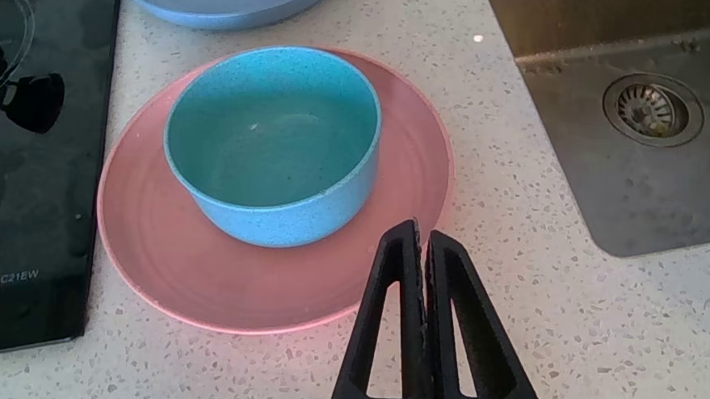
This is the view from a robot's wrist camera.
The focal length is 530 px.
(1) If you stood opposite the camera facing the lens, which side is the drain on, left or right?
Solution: Left.
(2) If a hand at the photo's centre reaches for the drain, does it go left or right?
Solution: Right.
